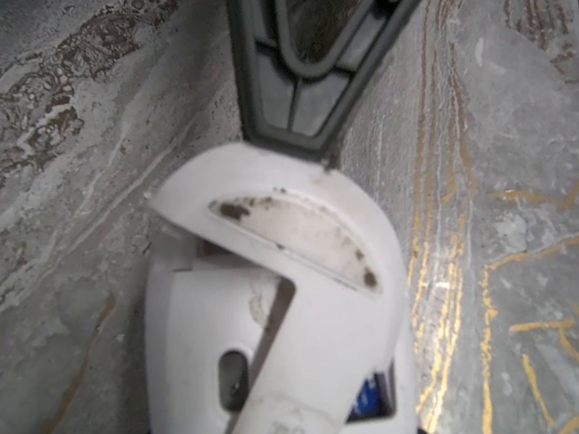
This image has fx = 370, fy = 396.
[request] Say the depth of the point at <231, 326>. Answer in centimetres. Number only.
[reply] 7.4
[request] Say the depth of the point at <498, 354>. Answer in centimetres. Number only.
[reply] 10.7
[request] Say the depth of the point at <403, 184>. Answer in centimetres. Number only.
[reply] 13.0
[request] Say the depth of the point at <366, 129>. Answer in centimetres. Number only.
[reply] 13.9
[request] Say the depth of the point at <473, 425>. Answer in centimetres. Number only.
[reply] 10.0
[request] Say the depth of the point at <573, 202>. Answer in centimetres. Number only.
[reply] 12.8
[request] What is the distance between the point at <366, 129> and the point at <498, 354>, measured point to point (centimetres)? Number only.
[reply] 8.2
